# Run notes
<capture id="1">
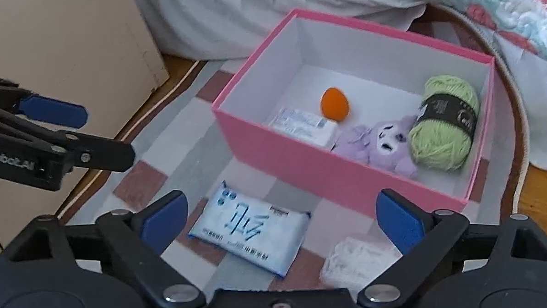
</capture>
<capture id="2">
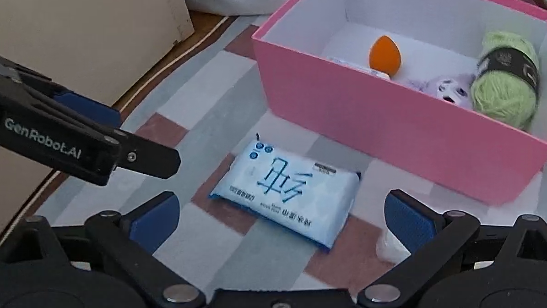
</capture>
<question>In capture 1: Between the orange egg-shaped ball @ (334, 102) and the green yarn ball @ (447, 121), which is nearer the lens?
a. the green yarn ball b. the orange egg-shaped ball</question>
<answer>a</answer>
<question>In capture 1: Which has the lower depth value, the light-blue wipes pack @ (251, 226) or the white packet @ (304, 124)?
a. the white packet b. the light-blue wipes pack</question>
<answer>b</answer>
